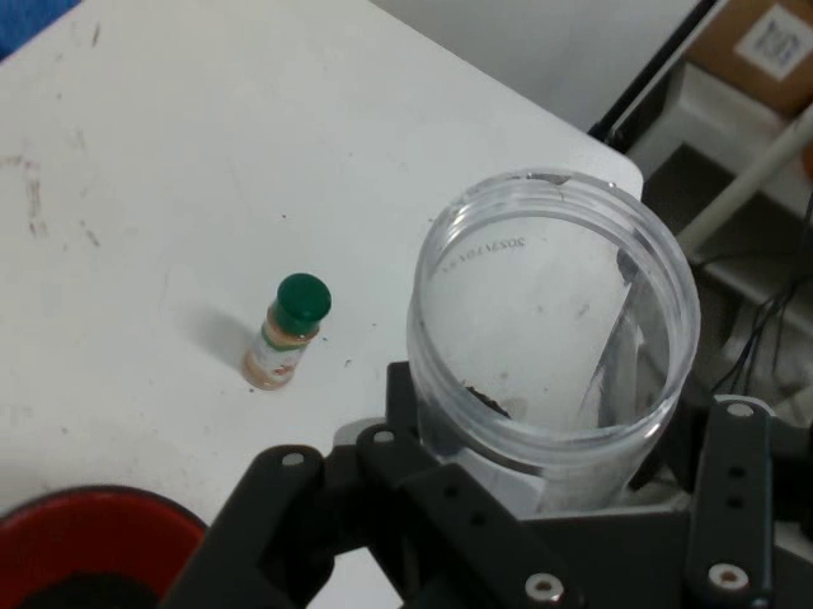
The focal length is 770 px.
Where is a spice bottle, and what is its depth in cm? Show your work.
Position in the image: (300, 305)
Edge pixels: (264, 321), (307, 343)
Span in the image = sqrt((307 - 264)^2 + (343 - 321)^2) = 48 px
True span: about 3.2 cm
Distance = focal length * true span / span in the image = 770 * 3.2 / 48 = 51.3 cm
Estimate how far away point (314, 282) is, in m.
0.51
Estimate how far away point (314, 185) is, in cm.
70.4
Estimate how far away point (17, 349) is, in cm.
51.1
